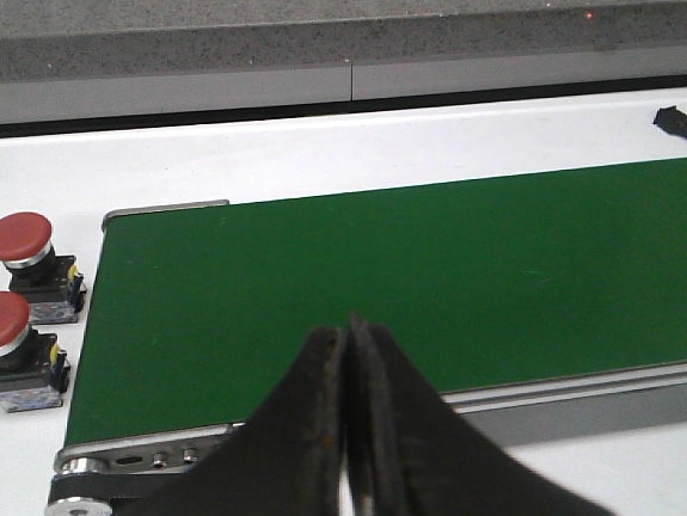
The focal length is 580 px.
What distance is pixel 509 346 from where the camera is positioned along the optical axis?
307 millimetres

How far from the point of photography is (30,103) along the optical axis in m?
0.517

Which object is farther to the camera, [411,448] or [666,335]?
[666,335]

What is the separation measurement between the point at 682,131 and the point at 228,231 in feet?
1.389

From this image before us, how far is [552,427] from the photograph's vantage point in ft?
1.092

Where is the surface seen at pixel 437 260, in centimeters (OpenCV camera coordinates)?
(5.6, 0.2, 34.5)

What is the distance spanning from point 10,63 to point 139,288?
0.283m

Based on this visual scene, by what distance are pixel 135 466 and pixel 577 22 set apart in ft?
1.595

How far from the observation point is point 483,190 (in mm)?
385

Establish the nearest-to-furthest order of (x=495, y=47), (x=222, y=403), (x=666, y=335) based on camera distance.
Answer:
(x=222, y=403)
(x=666, y=335)
(x=495, y=47)

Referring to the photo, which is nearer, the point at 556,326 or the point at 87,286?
the point at 556,326

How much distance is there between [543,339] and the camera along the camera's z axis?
0.309 m

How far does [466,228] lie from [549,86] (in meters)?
0.289

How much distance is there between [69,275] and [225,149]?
0.616ft

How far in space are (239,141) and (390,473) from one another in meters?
0.486

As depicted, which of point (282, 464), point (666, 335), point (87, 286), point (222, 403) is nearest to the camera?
point (282, 464)

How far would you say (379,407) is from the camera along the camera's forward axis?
83 mm

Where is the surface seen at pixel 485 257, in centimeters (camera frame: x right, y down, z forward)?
(8.4, 0.0, 34.7)

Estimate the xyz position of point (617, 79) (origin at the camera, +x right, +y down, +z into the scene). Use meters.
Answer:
(0.271, -0.177, 0.577)

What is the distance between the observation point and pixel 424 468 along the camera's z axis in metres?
0.065

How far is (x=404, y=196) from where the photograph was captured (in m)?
0.382

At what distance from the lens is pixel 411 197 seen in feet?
1.249

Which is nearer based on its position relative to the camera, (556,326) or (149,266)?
(556,326)
